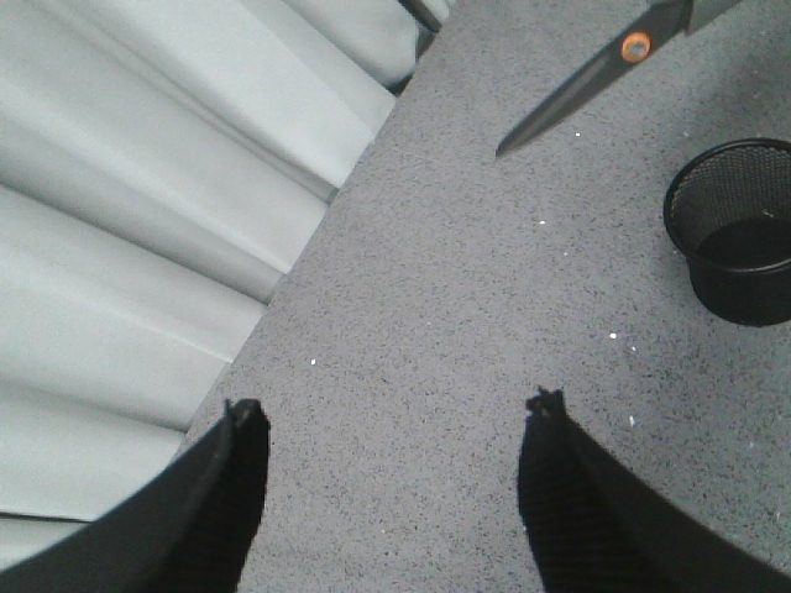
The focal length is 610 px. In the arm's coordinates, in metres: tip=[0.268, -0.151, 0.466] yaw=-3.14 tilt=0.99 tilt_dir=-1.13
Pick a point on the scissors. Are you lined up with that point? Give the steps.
Scissors: pixel (608, 58)
Going straight down, the gripper lands at: (681, 563)
Error right in the image ≈ 0.042 m, ignoring height (the point only appears left of the landing spot because of the viewpoint)
Error up in the image ≈ 0.164 m
Image right, in the arm's axes = (cos(yaw), sin(yaw)) = (cos(-3.14), sin(-3.14)) = (-1.000, -0.002)
Image up, in the arm's axes = (-sin(yaw), cos(yaw)) = (0.002, -1.000)
Move = error right × image right + error up × image up = 0.042 × (-1.000, -0.002) + 0.164 × (0.002, -1.000) = (-0.042, -0.164) m
Goal = tip + move = (0.268, -0.151) + (-0.042, -0.164) = (0.226, -0.315) m
Length of the move = √((-0.042)² + (-0.164)²) = 0.169 m
Lined up (within 0.02 m)? 0.169 ≥ 0.02, so no
